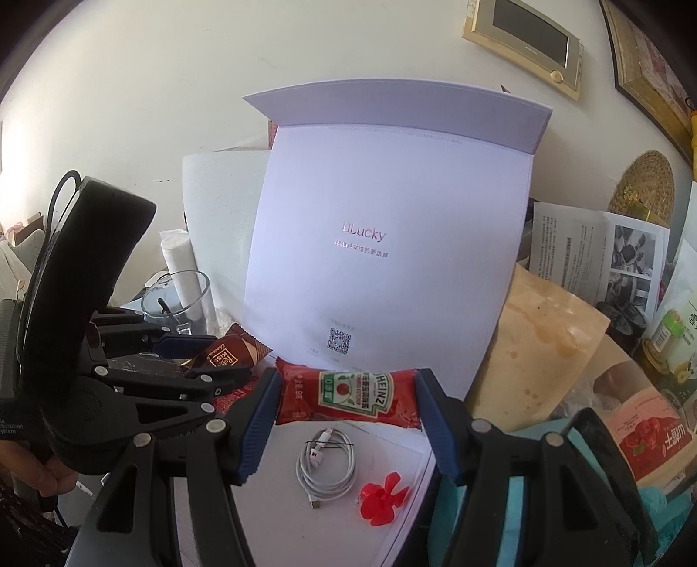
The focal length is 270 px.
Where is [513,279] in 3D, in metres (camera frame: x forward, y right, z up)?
(0.157, 0.114, 0.015)

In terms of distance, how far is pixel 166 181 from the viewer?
17.10 inches

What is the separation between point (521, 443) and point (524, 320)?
110mm

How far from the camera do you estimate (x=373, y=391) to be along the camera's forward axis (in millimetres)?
114

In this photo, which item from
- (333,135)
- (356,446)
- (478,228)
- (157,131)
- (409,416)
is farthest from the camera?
(157,131)

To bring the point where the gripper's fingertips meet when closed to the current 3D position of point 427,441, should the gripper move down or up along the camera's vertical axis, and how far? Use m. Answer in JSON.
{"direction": "down", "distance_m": 0.090}

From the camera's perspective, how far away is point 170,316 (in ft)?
0.740

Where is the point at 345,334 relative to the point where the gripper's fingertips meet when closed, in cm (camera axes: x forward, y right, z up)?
(8.7, -0.2, 1.0)

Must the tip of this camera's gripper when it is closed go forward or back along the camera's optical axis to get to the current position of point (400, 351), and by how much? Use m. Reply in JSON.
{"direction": "forward", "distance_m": 0.070}

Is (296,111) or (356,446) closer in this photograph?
(296,111)

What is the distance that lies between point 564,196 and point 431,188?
0.421 m

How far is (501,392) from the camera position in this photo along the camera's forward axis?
0.551ft

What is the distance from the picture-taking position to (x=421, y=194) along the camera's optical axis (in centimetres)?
17.4

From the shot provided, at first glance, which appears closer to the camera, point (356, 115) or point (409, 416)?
point (409, 416)

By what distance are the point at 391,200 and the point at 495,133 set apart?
93 millimetres

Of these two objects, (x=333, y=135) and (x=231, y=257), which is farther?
(x=231, y=257)

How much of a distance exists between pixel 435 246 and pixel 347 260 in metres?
0.068

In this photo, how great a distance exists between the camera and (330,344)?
224 mm

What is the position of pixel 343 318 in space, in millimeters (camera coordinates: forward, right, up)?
(215, -3, -13)

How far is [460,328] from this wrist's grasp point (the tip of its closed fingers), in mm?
95

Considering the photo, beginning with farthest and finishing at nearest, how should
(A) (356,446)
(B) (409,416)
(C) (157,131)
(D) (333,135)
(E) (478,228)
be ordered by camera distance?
(C) (157,131) → (A) (356,446) → (D) (333,135) → (E) (478,228) → (B) (409,416)

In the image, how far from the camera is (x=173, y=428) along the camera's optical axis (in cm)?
8.4

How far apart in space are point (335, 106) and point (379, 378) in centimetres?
18.9

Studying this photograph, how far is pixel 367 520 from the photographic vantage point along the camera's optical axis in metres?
0.175

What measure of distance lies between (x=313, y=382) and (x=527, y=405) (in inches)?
6.07

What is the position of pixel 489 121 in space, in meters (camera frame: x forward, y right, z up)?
(0.123, 0.091, 0.114)

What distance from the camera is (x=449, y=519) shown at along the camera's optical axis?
145 mm
